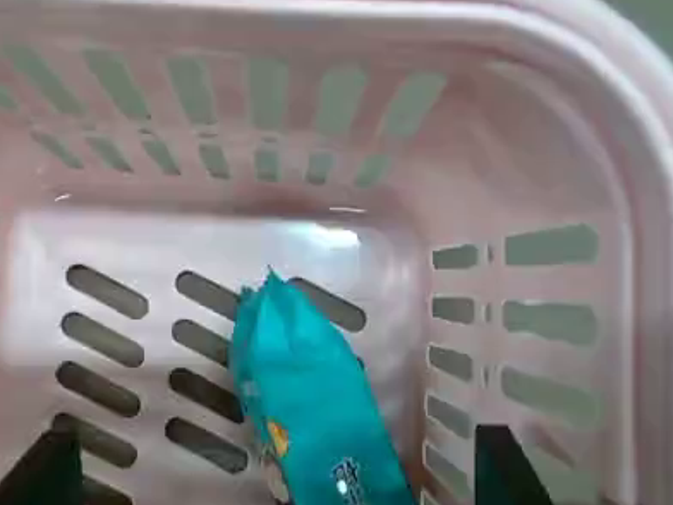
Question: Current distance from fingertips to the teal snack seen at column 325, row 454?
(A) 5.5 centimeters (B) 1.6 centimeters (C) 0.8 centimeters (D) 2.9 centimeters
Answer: (A)

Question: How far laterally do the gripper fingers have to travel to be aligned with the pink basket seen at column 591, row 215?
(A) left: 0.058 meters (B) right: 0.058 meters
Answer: (B)

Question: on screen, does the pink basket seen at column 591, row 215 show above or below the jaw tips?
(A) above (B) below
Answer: (A)

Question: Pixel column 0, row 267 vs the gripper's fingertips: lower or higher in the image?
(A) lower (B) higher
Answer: (B)

